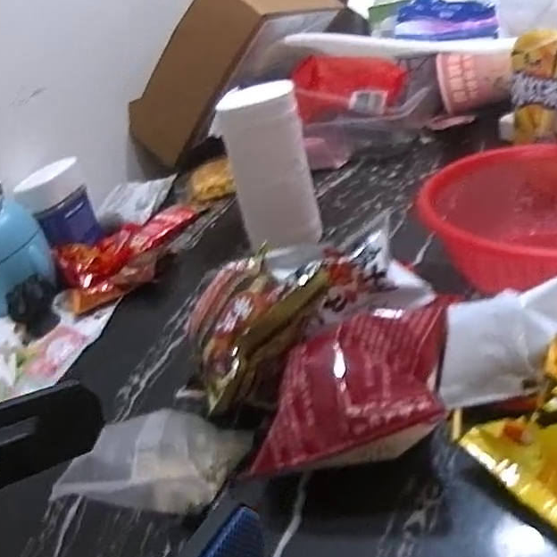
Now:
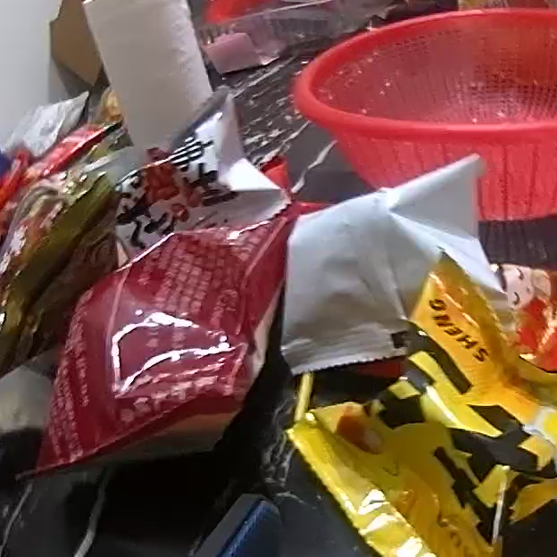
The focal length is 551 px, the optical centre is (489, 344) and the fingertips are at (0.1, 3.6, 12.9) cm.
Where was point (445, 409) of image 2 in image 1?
out of view
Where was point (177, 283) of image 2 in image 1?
[369, 345]
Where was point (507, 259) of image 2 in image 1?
out of view
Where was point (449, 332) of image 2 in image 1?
out of view
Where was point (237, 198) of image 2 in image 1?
[397, 290]
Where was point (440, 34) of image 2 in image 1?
[507, 164]
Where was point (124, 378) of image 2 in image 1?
[354, 405]
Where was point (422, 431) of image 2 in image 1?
out of view
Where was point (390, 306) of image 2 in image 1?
[522, 364]
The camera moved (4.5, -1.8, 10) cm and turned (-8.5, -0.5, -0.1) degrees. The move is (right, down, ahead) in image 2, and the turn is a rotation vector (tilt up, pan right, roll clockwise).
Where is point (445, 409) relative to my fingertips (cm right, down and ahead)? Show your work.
In image 1: out of view, so can't triangulate
Estimated depth ≈ 11.4 cm
Right of the camera = (x − centre x) × depth ÷ focal length = (445 − 489) × 11.4 ÷ 551 = -0.9 cm
Down from the camera = (y − centre y) × depth ÷ focal length = (409 − 344) × 11.4 ÷ 551 = 1.3 cm
Offset = (right, down, depth) − fingertips = (-0.9, 1.3, 11.4) − (0.1, 3.6, 12.9) = (-1.0, -2.3, -1.5) cm
Between the fingers? no
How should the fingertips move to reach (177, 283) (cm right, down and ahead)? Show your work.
In image 1: (369, 345)
Lens distortion: too large to triangulate
Estimated depth ≈ 15.2 cm
Right of the camera ≈ -9.8 cm
Down from the camera ≈ -1.9 cm
Offset = (right, down, depth) − fingertips = (-9.8, -1.9, 15.2) − (0.1, 3.6, 12.9) = (-9.9, -5.5, 2.3) cm
Between the fingers? no
